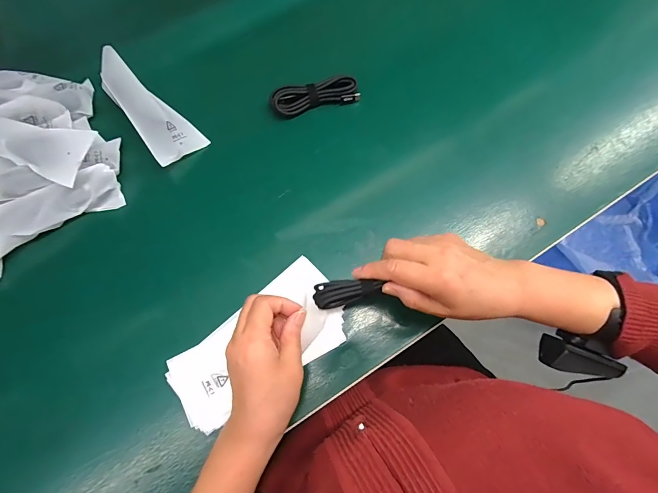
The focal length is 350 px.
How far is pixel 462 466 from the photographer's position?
0.646ft

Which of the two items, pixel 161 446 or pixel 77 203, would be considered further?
pixel 77 203

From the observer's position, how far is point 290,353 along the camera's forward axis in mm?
307

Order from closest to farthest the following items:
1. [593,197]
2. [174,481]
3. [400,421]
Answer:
[400,421] < [174,481] < [593,197]

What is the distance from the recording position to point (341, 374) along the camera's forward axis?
35.6 cm

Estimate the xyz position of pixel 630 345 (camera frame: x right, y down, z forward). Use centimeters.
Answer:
(25.5, 8.3, 29.6)

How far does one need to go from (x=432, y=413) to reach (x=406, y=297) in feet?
0.345

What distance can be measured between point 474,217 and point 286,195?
0.727 feet

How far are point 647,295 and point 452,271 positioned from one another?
193 millimetres

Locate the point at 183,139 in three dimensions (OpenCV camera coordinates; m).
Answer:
(-0.171, -0.125, 0.410)

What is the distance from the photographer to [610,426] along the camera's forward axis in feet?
0.680

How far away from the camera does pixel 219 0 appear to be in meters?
0.594

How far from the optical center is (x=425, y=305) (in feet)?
1.016

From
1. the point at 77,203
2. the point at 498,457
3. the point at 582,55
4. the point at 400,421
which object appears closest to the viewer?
the point at 498,457

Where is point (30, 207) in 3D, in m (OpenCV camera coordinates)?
(-0.315, -0.041, 0.369)

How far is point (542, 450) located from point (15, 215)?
49.7cm

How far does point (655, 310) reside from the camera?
290 millimetres

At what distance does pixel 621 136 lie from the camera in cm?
45.1

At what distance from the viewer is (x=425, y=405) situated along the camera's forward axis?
0.237 metres

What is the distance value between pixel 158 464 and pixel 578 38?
0.831 meters

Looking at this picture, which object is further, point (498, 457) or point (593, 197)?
point (593, 197)

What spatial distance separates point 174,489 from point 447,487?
0.876 ft

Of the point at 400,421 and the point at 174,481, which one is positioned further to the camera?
the point at 174,481
